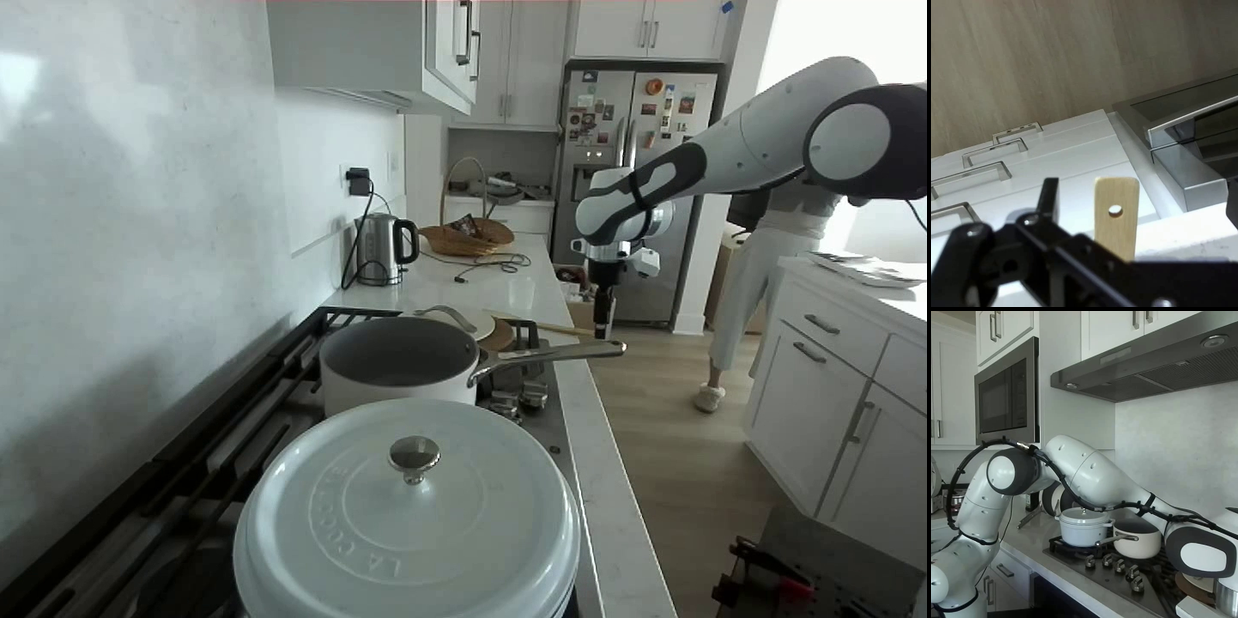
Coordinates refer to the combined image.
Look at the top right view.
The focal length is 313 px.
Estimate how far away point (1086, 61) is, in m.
1.09
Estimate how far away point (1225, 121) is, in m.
0.41
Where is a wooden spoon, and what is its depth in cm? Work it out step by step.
Location: (1117, 200)
Edges: (1094, 217), (1137, 219)
Size in pixels = √((1137 − 1094)² + (219 − 217)²) = 43 px
Real size ≈ 2.4 cm
Depth = focal length × real size / size in pixels = 313 × 2.4 / 43 = 17.5 cm
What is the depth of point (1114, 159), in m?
0.46
